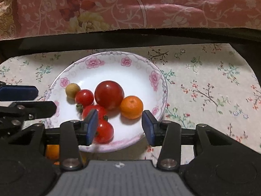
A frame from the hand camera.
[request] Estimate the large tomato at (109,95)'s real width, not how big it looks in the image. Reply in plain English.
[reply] It's about 0.041 m across.
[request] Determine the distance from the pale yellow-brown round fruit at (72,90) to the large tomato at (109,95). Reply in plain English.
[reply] That's roughly 0.068 m.
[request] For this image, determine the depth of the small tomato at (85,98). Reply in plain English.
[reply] I'd say 0.240 m.
